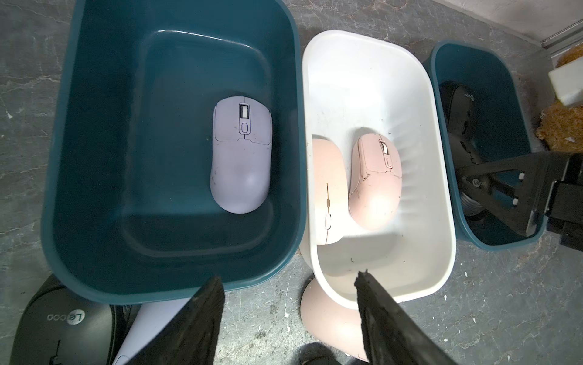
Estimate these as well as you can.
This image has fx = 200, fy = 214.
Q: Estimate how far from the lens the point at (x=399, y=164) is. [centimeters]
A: 24.5 cm
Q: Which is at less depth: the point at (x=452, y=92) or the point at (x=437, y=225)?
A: the point at (x=437, y=225)
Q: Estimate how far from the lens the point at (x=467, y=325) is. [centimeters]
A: 27.8 cm
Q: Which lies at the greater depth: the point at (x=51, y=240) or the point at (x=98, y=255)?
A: the point at (x=98, y=255)
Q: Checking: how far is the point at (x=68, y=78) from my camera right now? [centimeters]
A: 13.2 cm
